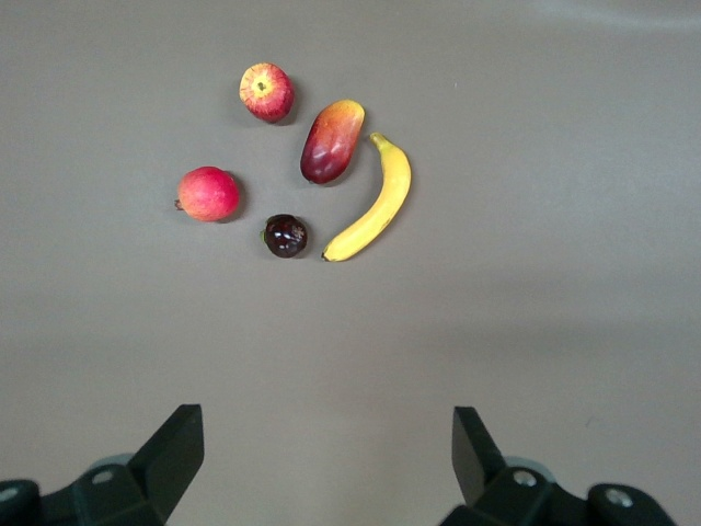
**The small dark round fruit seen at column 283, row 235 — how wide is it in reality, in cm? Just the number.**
5.8

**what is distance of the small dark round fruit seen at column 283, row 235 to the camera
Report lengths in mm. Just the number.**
575

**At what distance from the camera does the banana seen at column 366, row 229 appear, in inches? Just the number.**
22.8

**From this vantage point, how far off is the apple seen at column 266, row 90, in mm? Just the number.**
550

